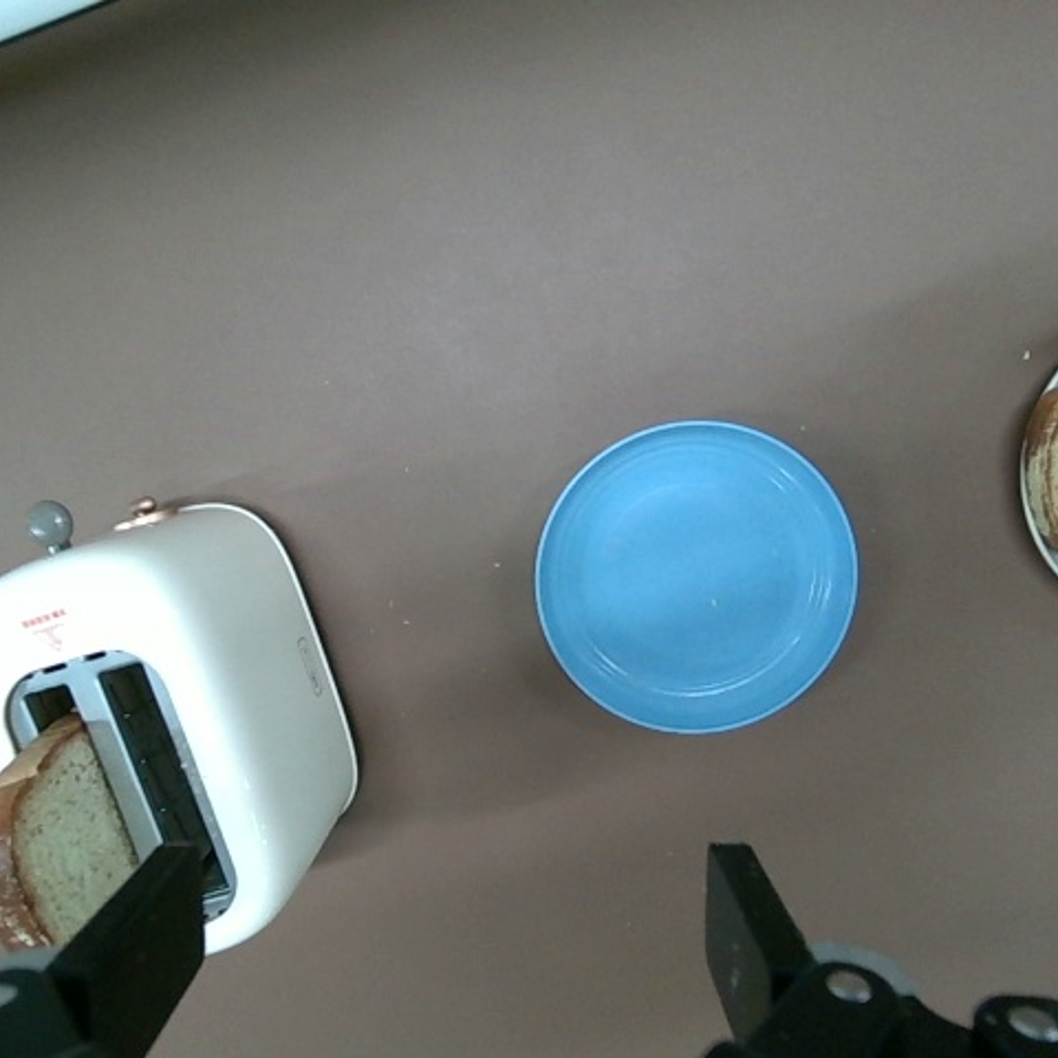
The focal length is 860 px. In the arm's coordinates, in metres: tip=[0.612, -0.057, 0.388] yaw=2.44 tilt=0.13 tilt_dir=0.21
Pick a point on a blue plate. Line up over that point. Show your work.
Blue plate: pixel (697, 552)
Going straight down, the gripper lands at: (545, 515)
Gap right in the picture ~ 0.097 m
Gap up in the picture ~ -0.022 m
Picture right, in the arm's axes = (cos(yaw), sin(yaw)) = (cos(2.44), sin(2.44)) = (-0.764, 0.645)
Picture up, in the arm's axes = (-sin(yaw), cos(yaw)) = (-0.645, -0.764)
Move = gap right * picture right + gap up * picture up = 0.097 * (-0.764, 0.645) + (-0.022) * (-0.645, -0.764) = (-0.060, 0.079) m
Goal = tip + move = (0.612, -0.057) + (-0.060, 0.079) = (0.552, 0.022) m
Length of the move = sqrt((-0.060)**2 + 0.079**2) = 0.099 m
Already lined up (within 0.02 m)? 0.099 >= 0.02, so no
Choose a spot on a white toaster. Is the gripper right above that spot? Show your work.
White toaster: pixel (164, 629)
Going straight down, the gripper lands at: (545, 515)
Gap right in the picture ~ -0.179 m
Gap up in the picture ~ -0.028 m
Picture right, in the arm's axes = (cos(yaw), sin(yaw)) = (cos(2.44), sin(2.44)) = (-0.764, 0.645)
Picture up, in the arm's axes = (-sin(yaw), cos(yaw)) = (-0.645, -0.764)
Move = gap right * picture right + gap up * picture up = -0.179 * (-0.764, 0.645) + (-0.028) * (-0.645, -0.764) = (0.155, -0.094) m
Goal = tip + move = (0.612, -0.057) + (0.155, -0.094) = (0.767, -0.151) m
Length of the move = sqrt(0.155**2 + (-0.094)**2) = 0.181 m
Lined up (within 0.02 m)? 0.181 >= 0.02, so no
